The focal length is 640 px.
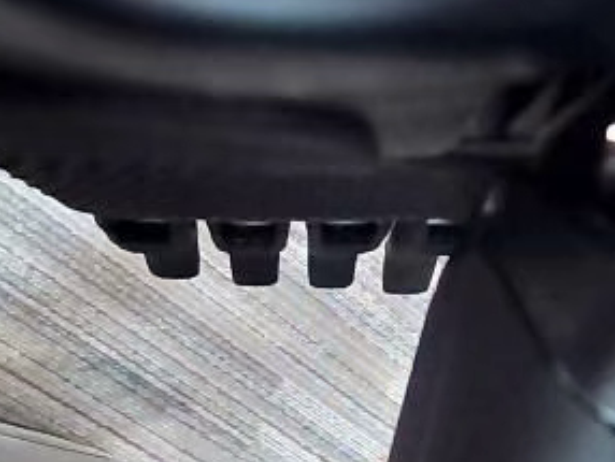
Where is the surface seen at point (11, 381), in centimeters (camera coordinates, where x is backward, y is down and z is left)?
(-43.6, 10.4, 20.7)

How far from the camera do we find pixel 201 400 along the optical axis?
19.10 inches

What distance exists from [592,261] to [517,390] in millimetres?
10

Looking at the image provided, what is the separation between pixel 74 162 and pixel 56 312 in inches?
17.09

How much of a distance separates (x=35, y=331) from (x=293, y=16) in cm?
45.5

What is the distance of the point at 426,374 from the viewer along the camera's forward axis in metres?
0.062

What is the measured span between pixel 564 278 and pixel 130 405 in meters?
0.460

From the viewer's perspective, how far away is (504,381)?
0.154 ft

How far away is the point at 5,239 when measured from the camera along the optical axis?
460mm

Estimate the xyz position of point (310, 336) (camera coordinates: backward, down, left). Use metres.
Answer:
(-0.539, 0.089, -0.002)

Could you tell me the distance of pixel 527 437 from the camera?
4.4 cm

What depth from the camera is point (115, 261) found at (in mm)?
486

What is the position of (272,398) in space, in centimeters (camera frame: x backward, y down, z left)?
(-51.1, 13.7, 3.0)

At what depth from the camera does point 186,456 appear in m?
0.470

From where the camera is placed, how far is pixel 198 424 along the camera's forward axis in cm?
48.1

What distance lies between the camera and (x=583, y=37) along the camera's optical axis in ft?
0.156
